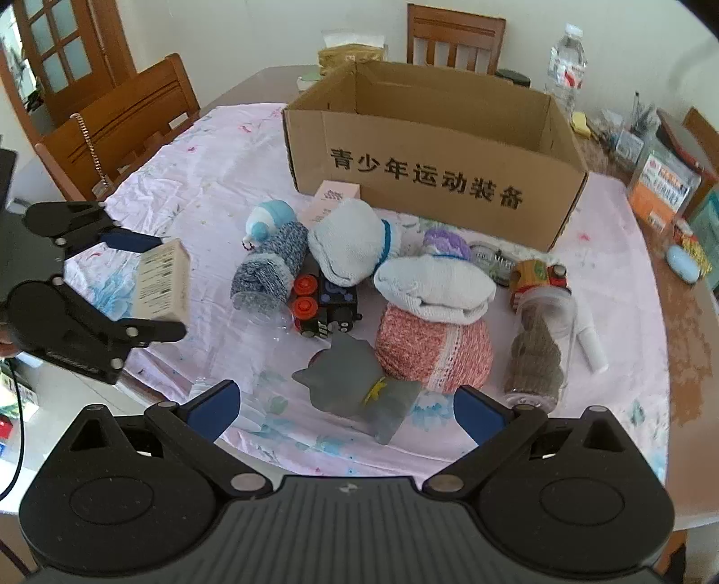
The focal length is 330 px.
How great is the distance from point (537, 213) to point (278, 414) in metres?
0.283

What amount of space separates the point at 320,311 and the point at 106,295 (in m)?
0.247

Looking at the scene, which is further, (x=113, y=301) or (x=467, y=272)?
(x=113, y=301)

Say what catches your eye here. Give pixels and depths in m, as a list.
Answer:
- grey rubber cat-shaped toy [355,382]: 0.201 m
- pink knitted roll [431,346]: 0.216 m
- pink floral tablecloth [188,179]: 0.399 m

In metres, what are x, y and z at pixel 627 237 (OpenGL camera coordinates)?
(0.359, 0.091, -0.311)

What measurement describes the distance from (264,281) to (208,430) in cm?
15.2

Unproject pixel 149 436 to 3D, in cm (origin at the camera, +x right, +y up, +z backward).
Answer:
(-5.5, -3.6, -7.7)

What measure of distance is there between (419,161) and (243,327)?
0.697ft

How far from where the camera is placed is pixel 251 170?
39.8 cm

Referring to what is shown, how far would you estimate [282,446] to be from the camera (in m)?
0.212

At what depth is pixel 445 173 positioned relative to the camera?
0.908 ft

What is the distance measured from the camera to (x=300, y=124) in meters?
0.284

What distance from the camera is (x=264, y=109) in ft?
1.663

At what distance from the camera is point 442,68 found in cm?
35.8

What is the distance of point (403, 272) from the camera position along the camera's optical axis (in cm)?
20.8

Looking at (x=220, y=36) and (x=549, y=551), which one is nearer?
(x=549, y=551)

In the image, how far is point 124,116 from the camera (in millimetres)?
497

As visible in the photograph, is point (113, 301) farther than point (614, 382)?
Yes
